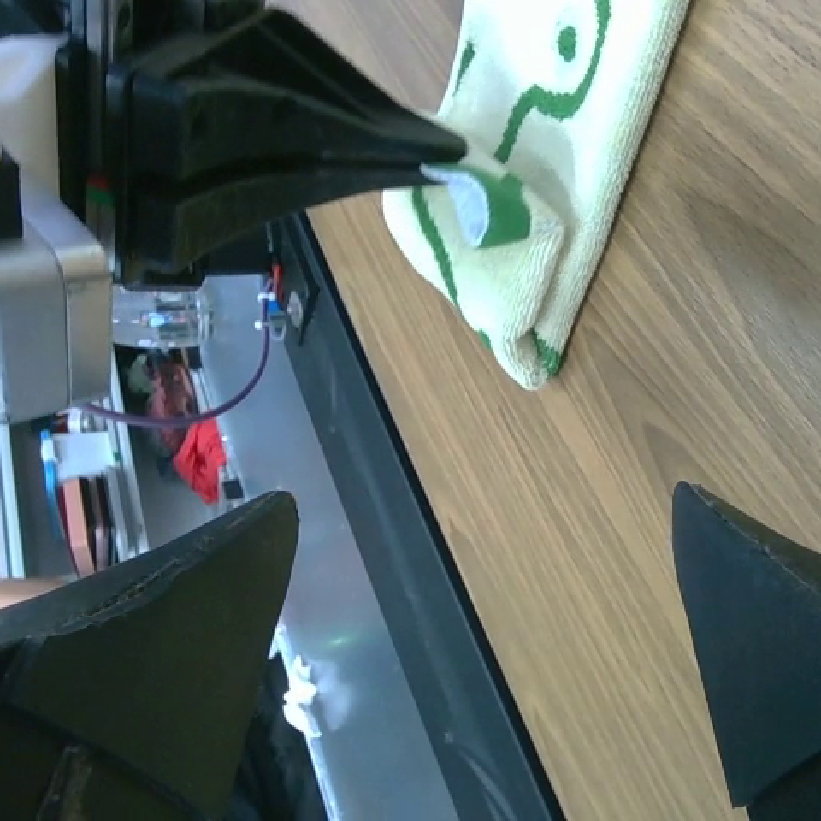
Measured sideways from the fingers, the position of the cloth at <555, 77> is 2.3 cm to the right.
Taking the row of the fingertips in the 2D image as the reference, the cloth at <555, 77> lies above it.
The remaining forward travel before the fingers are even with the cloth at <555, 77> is 15.7 cm.
